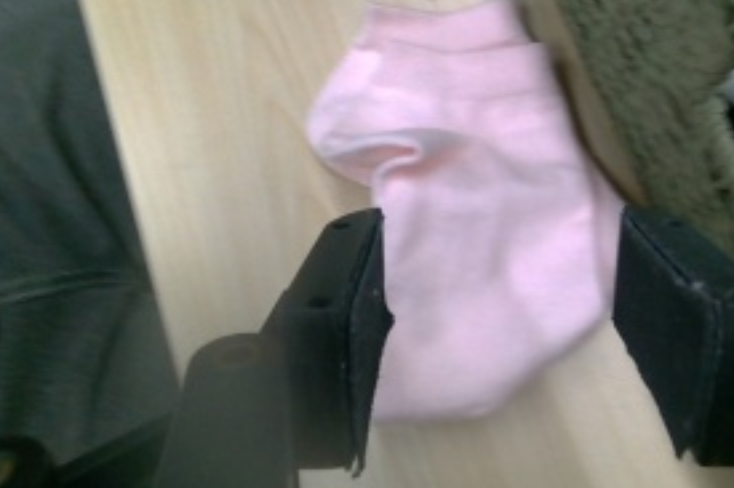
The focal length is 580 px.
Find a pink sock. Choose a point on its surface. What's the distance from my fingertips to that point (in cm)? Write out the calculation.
Where the fingertips would meet: at (496, 251), depth ≈ 11.2 cm
Pink sock: at (452, 132), depth ≈ 22.5 cm
Forward = object depth − fingertip depth = 22.5 − 11.2 = 11.3 cm
Right of the fingertips ≈ -0.8 cm
Down from the fingertips ≈ -4.0 cm
Distance = √(forward² + right² + down²) = √(11.3² + (-0.8)² + (-4.0)²) = 12.0 cm
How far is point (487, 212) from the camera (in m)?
0.196
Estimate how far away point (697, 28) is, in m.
0.132
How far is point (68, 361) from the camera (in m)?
0.318
